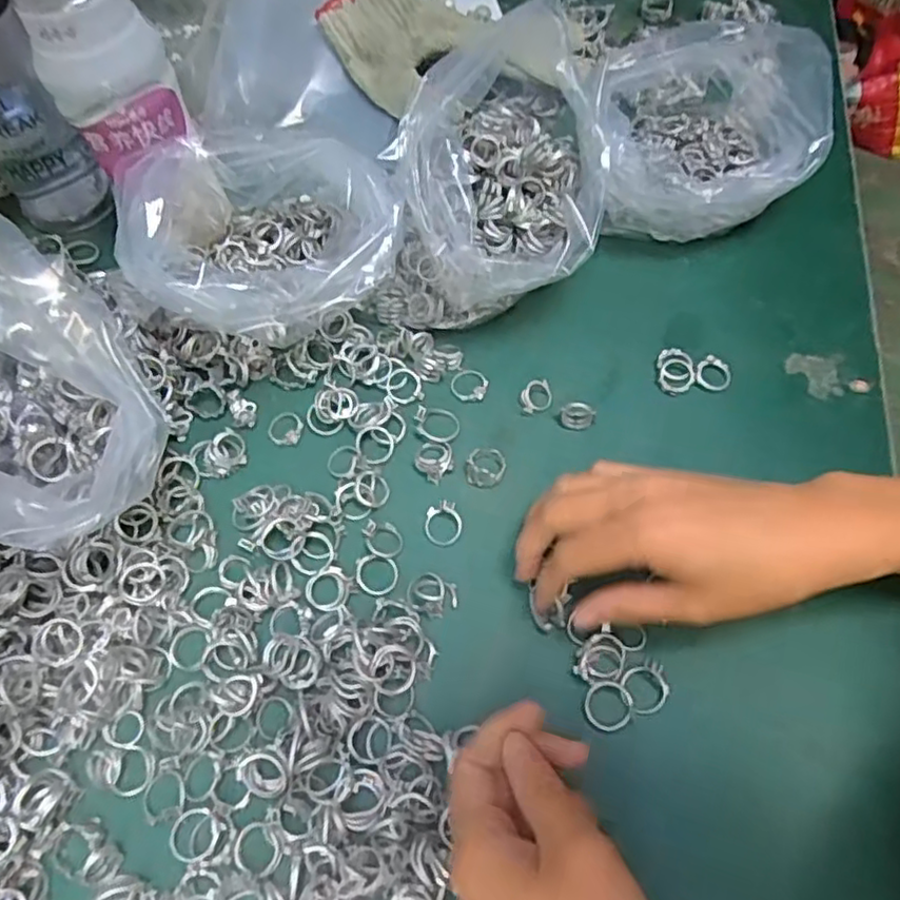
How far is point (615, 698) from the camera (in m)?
0.322
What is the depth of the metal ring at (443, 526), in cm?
37.4
